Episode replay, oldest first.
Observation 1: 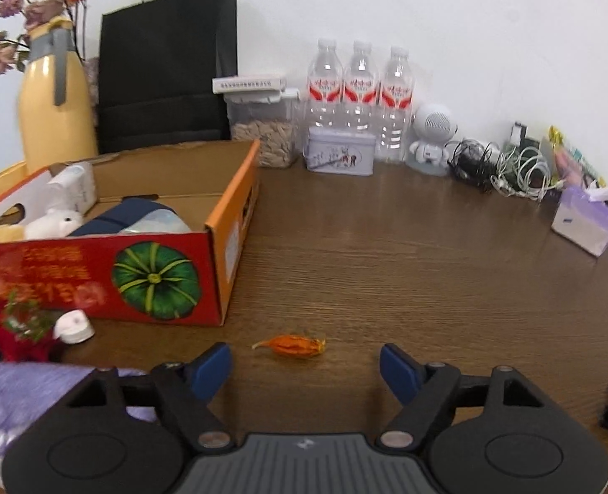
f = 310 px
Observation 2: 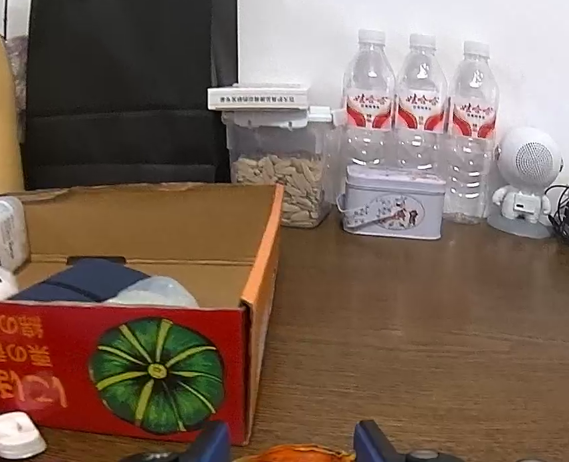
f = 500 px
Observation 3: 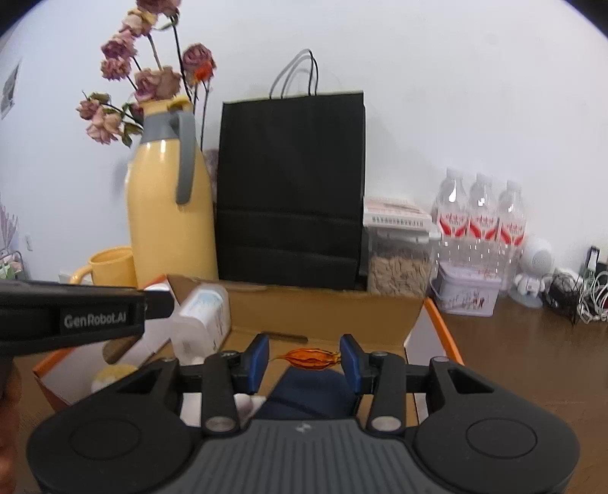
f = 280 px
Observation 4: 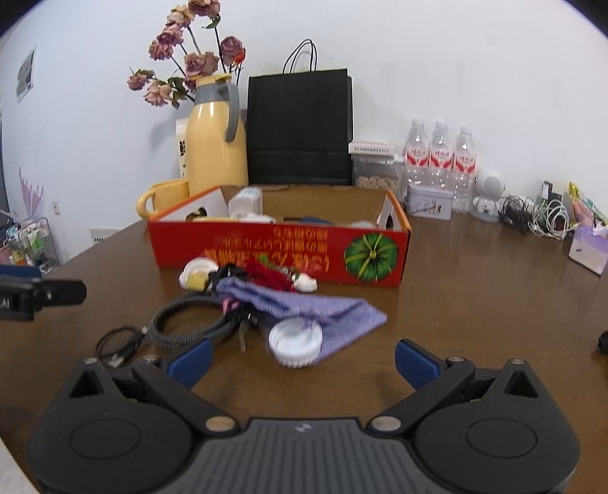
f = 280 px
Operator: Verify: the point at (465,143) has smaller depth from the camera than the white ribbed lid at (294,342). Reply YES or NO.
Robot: NO
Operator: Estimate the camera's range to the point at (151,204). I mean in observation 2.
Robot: 40.5 centimeters
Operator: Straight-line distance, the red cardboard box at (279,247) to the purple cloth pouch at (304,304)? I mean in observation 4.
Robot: 10.7 centimeters
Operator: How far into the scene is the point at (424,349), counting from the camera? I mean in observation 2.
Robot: 29.5 centimeters
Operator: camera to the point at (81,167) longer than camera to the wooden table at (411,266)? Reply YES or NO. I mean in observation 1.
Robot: YES
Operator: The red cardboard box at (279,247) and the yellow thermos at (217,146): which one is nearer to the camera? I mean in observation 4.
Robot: The red cardboard box
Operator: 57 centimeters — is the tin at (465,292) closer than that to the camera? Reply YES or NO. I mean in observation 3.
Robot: YES
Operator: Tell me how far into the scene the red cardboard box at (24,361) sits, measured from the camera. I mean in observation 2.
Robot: 19.4 centimeters
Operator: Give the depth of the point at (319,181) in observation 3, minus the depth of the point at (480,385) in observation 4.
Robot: 34.4 centimeters
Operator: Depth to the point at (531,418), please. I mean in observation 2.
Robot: 22.4 centimeters
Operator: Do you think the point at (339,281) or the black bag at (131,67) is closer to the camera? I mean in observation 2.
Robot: The point at (339,281)
